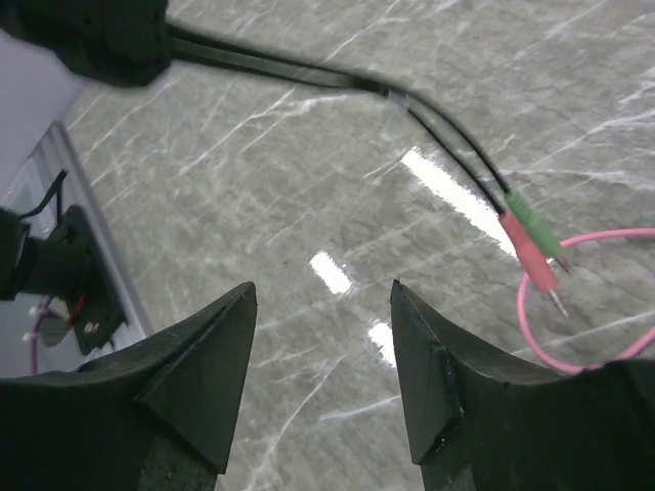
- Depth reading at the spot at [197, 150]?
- The z-distance from the camera to the spot at [197, 150] is 0.429 m.
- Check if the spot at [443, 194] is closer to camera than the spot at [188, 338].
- Nope
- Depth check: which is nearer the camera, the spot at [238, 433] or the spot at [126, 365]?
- Comparing the spot at [238, 433] with the spot at [126, 365], the nearer to the camera is the spot at [126, 365].
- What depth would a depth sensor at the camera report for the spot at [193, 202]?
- The z-distance from the camera to the spot at [193, 202] is 0.412 m.
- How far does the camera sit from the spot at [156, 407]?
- In this image, the depth of the spot at [156, 407] is roughly 0.069 m.
